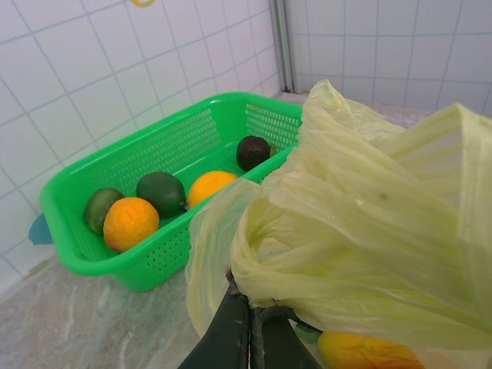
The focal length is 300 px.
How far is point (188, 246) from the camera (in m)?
0.364
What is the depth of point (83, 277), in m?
0.413
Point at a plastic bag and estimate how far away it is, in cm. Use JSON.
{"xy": [366, 234], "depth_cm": 8.1}
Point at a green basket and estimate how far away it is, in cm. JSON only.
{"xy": [194, 142], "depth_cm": 56.3}
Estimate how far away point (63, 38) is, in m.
0.418
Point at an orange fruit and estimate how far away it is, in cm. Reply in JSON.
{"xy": [132, 219], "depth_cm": 38.7}
